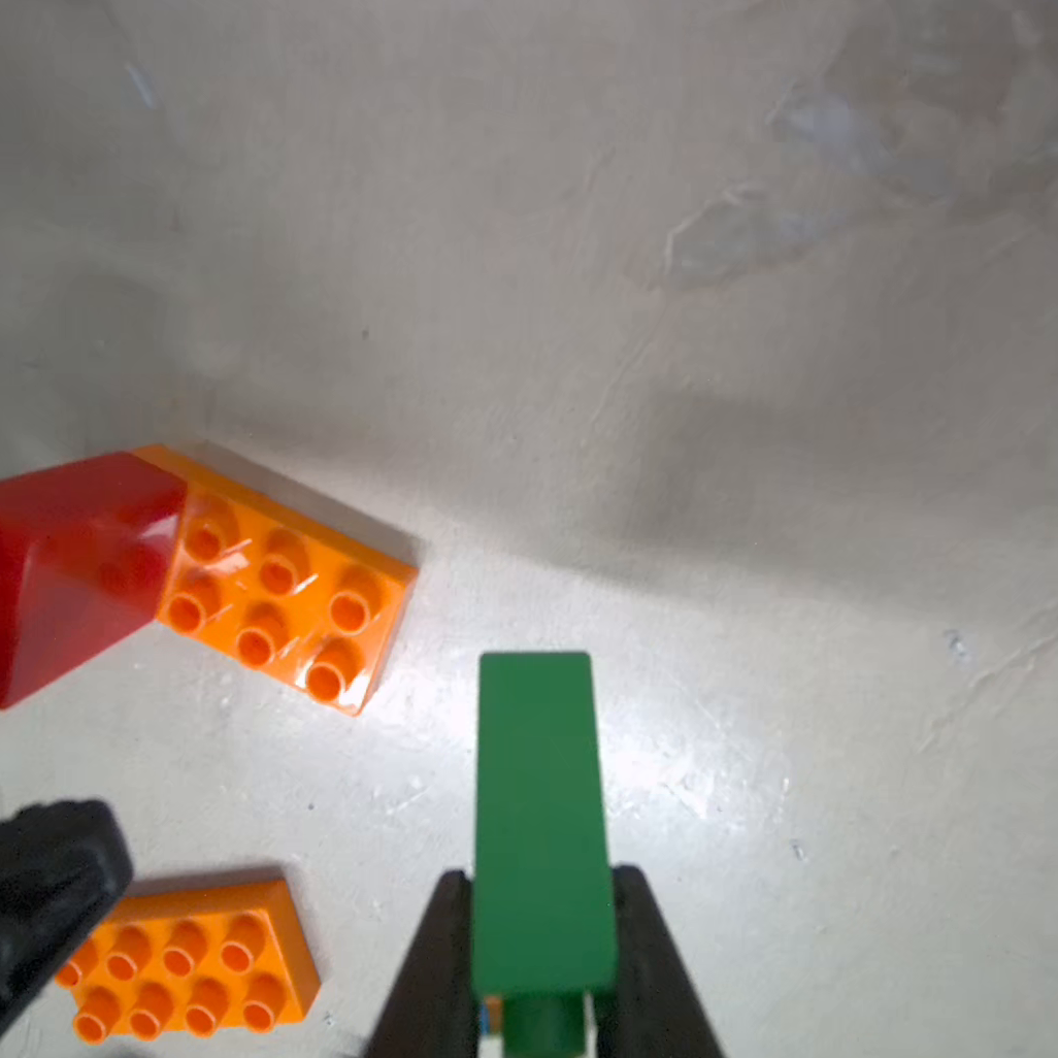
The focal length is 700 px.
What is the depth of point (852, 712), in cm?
14.5
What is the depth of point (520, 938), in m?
0.078
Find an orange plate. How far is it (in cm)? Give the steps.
Position in the image: (277, 588)
Edges: (216, 649), (285, 506)
Apparent size = sqrt((285 - 216)^2 + (649 - 506)^2) = 159 px
Physical size: about 3.2 cm
Depth = focal length * physical size / apparent size = 700 * 3.2 / 159 = 14.1 cm
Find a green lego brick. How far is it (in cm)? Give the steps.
Position in the image: (546, 927)
Edges: (475, 853), (606, 853)
Apparent size = 606 - 475 = 131 px
Physical size: about 1.6 cm
Depth = focal length * physical size / apparent size = 700 * 1.6 / 131 = 8.5 cm
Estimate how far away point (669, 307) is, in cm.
13.2
